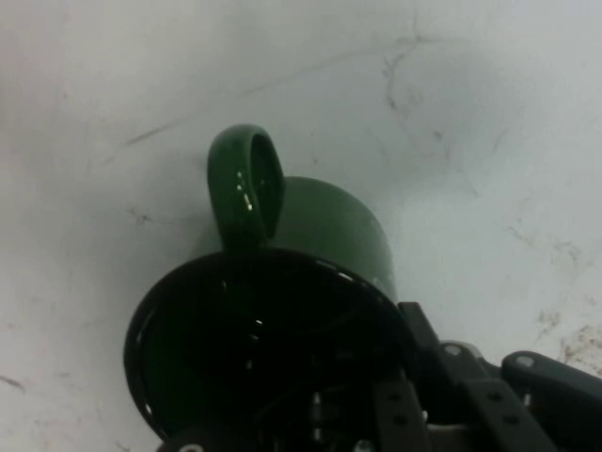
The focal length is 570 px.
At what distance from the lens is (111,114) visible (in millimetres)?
254

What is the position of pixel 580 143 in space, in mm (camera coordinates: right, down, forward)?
(115, -34, 237)

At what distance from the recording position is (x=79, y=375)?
0.29m

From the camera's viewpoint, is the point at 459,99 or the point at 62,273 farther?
the point at 62,273

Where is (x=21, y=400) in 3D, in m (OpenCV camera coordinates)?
(-0.145, 0.090, 0.296)

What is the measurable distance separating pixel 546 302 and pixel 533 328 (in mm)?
13

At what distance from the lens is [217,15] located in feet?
0.79

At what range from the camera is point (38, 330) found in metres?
0.28

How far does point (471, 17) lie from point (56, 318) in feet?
0.77

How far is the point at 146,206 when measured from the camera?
26.3 cm

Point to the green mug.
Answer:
[281,310]

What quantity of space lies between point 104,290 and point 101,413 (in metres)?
0.07

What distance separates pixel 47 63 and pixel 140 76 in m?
0.04

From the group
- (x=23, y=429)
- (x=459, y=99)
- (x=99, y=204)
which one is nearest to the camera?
(x=459, y=99)

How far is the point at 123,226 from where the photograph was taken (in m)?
0.27

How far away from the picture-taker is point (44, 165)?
263 millimetres

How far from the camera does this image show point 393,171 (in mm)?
248

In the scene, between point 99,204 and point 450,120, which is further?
point 99,204
